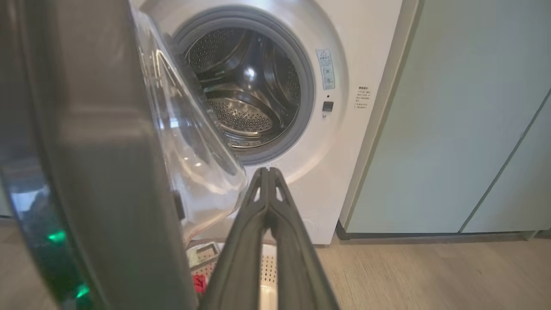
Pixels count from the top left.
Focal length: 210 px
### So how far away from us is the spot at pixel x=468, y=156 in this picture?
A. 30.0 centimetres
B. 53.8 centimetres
B.

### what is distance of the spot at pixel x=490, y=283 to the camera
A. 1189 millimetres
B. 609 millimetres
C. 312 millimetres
B.

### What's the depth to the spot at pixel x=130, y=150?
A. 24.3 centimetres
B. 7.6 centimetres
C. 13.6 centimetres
B.

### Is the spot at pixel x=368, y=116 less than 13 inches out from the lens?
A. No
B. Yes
A.

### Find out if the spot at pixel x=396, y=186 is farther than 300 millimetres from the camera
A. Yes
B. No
A.

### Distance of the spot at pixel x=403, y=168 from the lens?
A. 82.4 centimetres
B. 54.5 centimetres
B.

